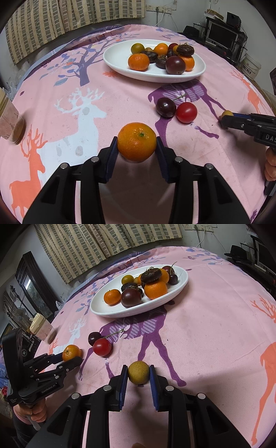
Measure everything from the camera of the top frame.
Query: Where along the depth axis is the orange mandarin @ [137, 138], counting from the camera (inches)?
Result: The depth is 3.8 in.
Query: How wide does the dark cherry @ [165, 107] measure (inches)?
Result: Best guess: 1.1 in.
